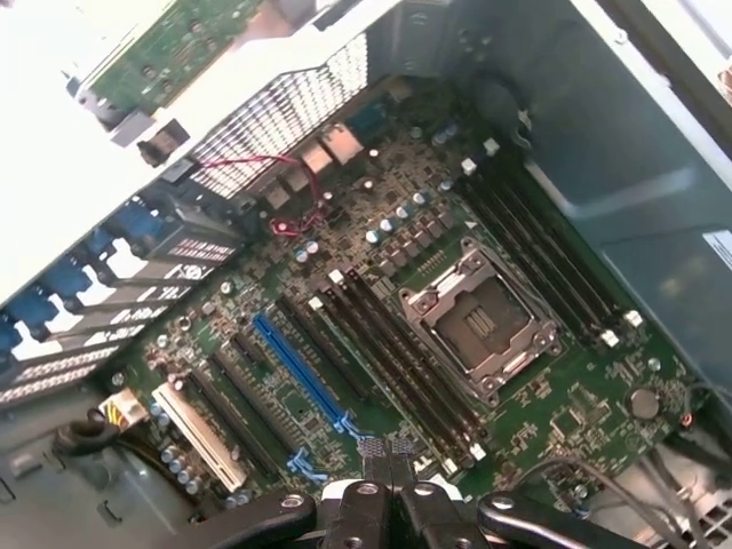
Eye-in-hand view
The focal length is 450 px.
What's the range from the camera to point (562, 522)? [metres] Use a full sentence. From the viewpoint of this photo, point (562, 522) is 0.083 metres away.
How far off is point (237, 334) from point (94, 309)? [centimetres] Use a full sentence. Between point (94, 309) and point (237, 334), the distance is 10.2 centimetres.
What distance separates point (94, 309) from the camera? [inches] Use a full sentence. The distance from the camera to point (94, 309) is 8.6 inches.
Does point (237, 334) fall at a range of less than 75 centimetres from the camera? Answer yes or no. yes
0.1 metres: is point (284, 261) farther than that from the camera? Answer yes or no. yes
